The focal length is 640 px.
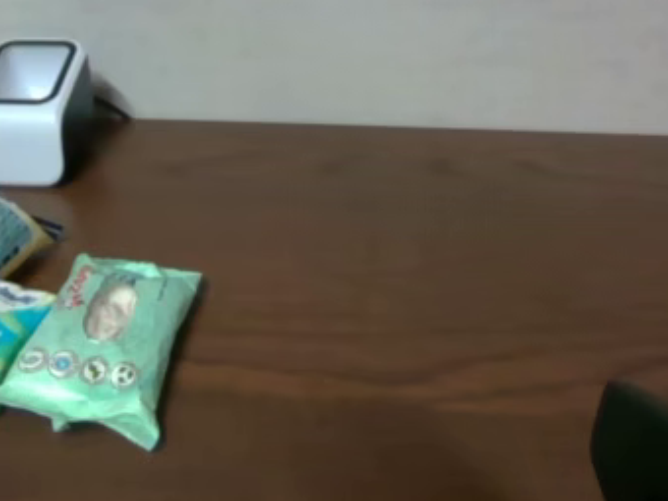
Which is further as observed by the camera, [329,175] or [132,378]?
[329,175]

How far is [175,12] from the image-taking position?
546 millimetres

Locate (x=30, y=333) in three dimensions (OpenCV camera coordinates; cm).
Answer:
(-15.2, 4.2, 30.6)

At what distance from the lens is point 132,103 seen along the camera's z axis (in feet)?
1.940

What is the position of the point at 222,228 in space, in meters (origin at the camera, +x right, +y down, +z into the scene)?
(-0.080, -0.015, 0.448)

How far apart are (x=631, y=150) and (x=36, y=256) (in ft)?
1.622

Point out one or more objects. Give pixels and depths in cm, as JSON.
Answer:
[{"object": "scanner", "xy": [26, 107], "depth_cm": 45.5}]

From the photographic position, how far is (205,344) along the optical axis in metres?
0.350

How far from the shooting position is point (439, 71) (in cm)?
58.2

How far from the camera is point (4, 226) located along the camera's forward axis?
1.175 feet

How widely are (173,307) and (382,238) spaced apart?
0.165 metres

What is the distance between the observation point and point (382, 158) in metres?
0.549

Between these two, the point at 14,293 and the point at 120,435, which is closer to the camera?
the point at 120,435

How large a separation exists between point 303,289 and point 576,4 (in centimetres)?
35.9

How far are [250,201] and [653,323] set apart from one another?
0.273 metres

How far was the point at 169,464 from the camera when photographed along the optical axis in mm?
284

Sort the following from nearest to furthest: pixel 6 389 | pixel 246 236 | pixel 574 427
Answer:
pixel 6 389 < pixel 574 427 < pixel 246 236

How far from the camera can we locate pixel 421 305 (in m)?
0.388
